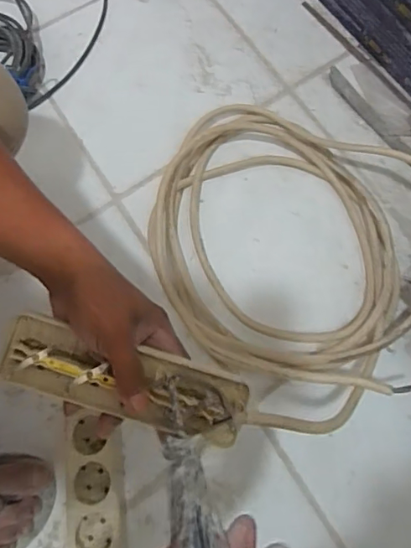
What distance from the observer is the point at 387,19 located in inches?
25.01

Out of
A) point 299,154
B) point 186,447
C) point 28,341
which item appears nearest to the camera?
point 186,447

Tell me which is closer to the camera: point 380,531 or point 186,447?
point 186,447

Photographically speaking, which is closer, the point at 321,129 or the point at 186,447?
the point at 186,447

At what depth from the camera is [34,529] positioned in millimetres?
626

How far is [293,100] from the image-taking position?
705 mm

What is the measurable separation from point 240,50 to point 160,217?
0.966 ft

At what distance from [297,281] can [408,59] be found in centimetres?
35.2

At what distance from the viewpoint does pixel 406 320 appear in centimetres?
60.5

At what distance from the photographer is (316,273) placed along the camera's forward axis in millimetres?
668

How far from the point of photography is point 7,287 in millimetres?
660

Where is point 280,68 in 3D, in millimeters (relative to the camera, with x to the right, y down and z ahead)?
(116, -316, 715)

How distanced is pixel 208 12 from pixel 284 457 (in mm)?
621

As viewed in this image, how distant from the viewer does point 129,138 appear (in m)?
0.693

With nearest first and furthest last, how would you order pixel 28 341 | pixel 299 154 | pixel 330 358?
1. pixel 28 341
2. pixel 330 358
3. pixel 299 154

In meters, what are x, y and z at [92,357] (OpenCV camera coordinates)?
(-0.092, 0.060, 0.446)

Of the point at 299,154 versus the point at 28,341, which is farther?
the point at 299,154

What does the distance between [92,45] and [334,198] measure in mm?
425

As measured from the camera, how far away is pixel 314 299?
0.660 meters

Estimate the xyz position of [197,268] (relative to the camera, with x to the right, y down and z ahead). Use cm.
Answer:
(-1.0, -1.5, 65.3)

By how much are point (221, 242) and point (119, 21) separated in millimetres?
382

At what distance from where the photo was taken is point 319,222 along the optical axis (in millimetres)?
681

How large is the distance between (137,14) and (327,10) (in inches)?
12.05
